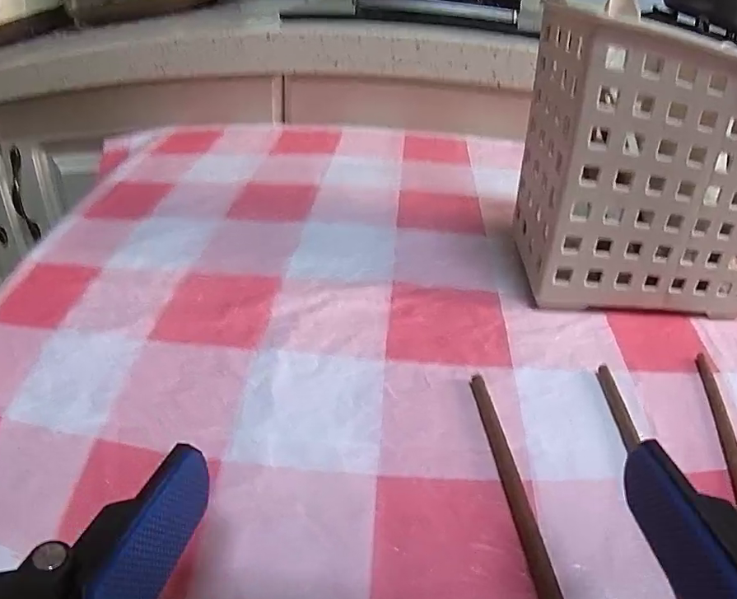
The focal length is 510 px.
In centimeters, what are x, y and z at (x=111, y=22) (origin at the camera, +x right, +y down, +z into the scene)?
(-38.0, -39.6, 58.8)

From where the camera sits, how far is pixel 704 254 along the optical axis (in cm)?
22.0

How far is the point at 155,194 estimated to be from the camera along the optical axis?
1.150 feet

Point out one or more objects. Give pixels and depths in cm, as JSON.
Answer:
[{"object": "kitchen counter", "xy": [173, 53], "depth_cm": 41.1}]

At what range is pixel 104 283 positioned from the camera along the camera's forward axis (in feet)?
0.857

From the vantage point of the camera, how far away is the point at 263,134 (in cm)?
44.8

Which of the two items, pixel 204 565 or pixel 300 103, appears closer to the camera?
pixel 204 565

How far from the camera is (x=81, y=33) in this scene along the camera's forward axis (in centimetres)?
55.4

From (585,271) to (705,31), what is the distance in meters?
0.603

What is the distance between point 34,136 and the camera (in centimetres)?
48.4

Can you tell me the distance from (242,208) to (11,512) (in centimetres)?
23.9

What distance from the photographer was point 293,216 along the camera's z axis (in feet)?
1.060

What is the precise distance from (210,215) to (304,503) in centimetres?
21.9

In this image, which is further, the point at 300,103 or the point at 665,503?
the point at 300,103

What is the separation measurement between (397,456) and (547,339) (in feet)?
0.324

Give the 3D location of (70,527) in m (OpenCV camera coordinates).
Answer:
(-0.109, 0.080, 0.146)

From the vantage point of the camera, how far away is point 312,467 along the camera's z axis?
0.575 feet

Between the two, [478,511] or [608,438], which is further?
[608,438]
